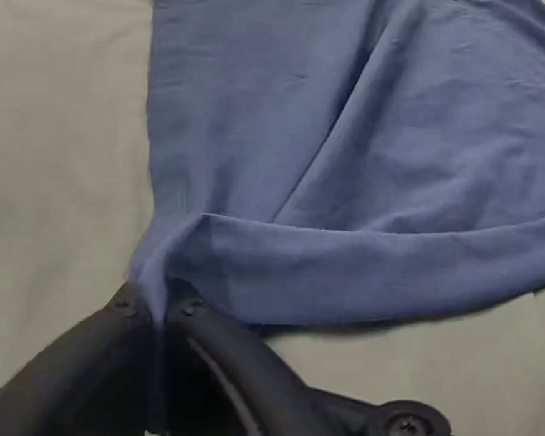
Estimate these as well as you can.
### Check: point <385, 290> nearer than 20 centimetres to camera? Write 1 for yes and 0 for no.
1

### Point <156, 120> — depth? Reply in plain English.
The depth is 19.5 centimetres.

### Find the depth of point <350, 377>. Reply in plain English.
13.5 centimetres from the camera.

